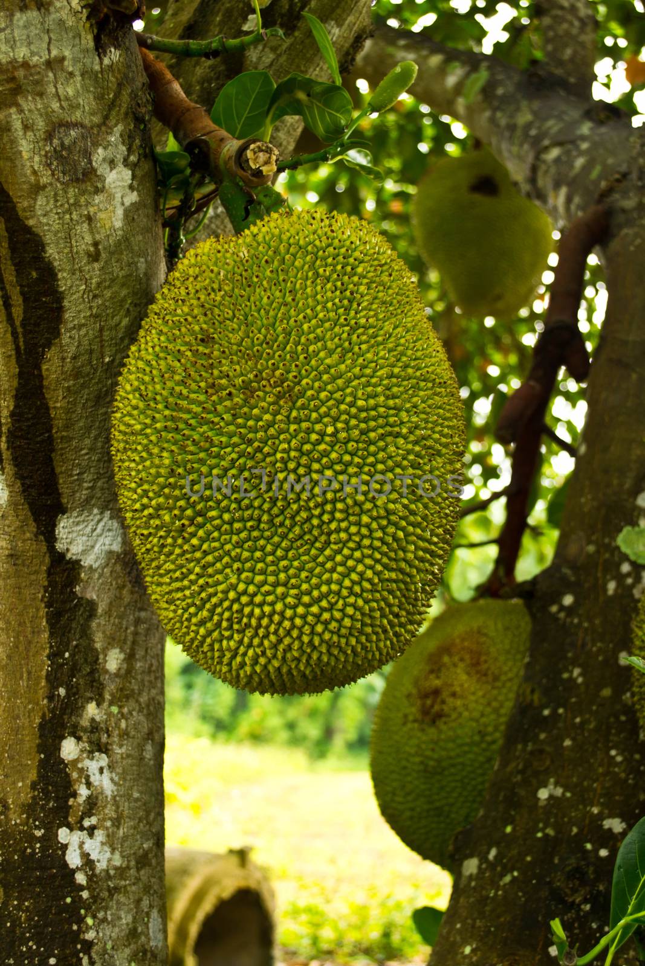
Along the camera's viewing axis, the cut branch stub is 48.0 inches out.
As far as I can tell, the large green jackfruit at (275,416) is 45.2 inches from the camera.
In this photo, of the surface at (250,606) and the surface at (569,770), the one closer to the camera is the surface at (250,606).
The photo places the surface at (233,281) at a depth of 46.4 inches.
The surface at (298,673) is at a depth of 45.6 inches.
